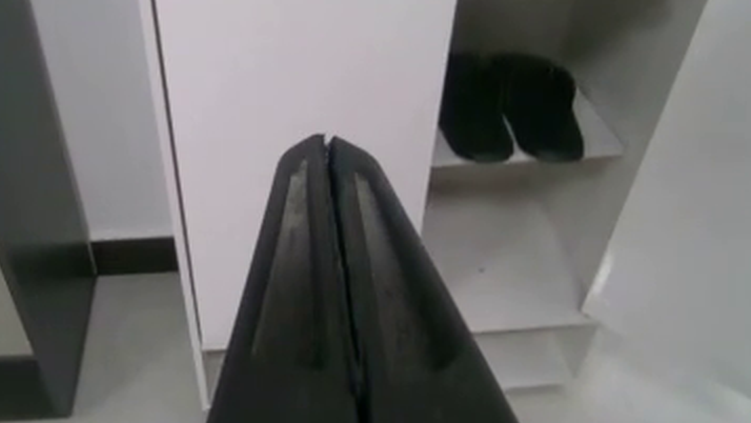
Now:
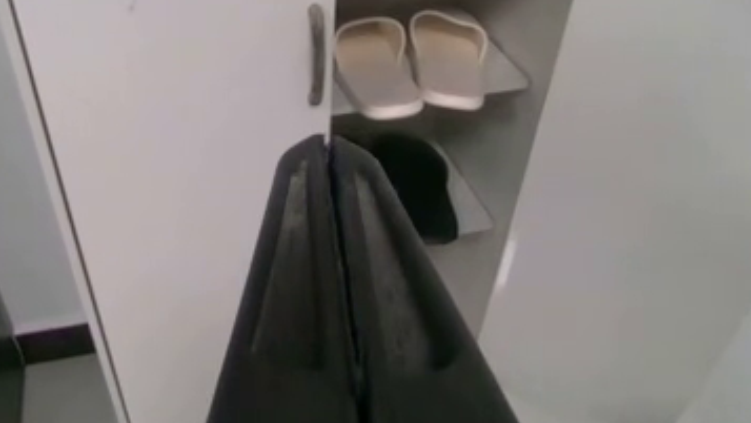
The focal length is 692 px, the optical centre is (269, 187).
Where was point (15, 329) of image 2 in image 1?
[91, 234]
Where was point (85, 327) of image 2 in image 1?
[165, 236]
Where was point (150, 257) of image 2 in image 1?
[242, 122]
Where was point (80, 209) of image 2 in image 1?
[174, 50]
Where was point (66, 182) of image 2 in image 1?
[161, 13]
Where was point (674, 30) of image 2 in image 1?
out of view
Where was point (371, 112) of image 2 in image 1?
out of view
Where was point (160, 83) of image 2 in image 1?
out of view
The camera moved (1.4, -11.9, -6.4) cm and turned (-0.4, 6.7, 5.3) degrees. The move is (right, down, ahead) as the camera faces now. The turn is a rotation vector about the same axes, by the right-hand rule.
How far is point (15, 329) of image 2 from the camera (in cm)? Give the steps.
Same point in image 1: (91, 234)
Lens distortion: small
Without the rotation = (91, 234) rotated by (0.4, -6.7, -5.3) degrees = (7, 252)
Parallax in y = 252 - 329 = -77 px
Pixels from centre = 252 - 187 = 65 px
Depth = (focal length · move down - pixels from centre · move ahead) / parallax = (692 · (-11.9) - 65 · (-6.4)) / (-77) = (-8234.8 - (-416)) / (-77) = -7818.8 / (-77) = 101.5 cm
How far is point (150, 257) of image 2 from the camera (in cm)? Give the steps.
Same point in image 1: (242, 122)
Lens distortion: small
Without the rotation = (242, 122) rotated by (0.4, -6.7, -5.3) degrees = (154, 123)
Parallax in y = 123 - 257 = -134 px
Pixels from centre = 123 - 187 = -64 px
Depth = (focal length · move down - pixels from centre · move ahead) / parallax = (692 · (-11.9) - (-64) · (-6.4)) / (-134) = (-8234.8 - 409.6) / (-134) = -8644.4 / (-134) = 64.5 cm
